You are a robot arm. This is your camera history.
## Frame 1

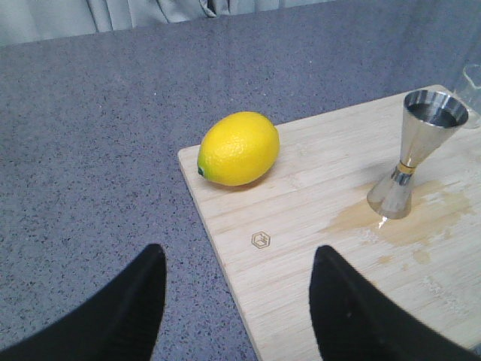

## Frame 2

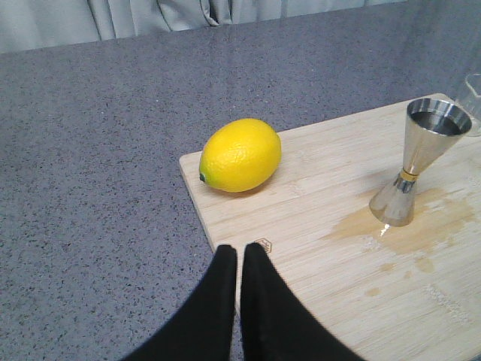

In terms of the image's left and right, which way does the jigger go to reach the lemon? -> left
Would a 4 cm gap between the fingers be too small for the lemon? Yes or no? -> Yes
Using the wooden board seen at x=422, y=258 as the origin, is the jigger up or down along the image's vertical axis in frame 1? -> up
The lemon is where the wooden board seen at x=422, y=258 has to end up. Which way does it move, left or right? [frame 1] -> left
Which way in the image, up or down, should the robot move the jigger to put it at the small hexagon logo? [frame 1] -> down
